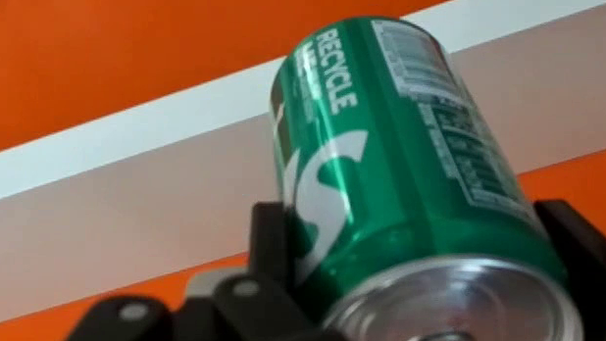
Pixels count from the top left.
* **proximity winner the green can at (416, 194) vs point (206, 200):** green can at (416, 194)
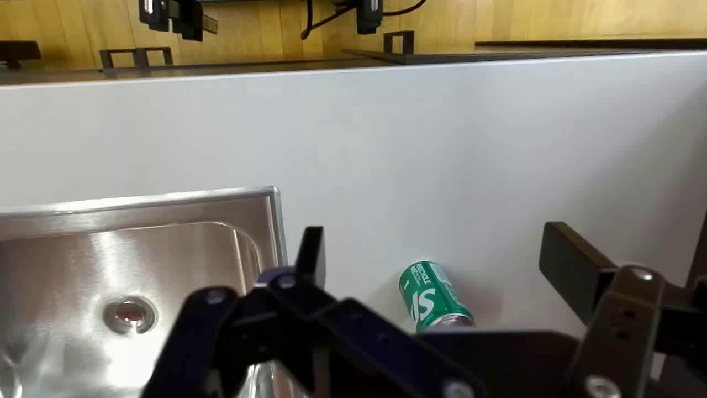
* **proximity winner point (116, 337) vs the green can at (433, 293):** green can at (433, 293)
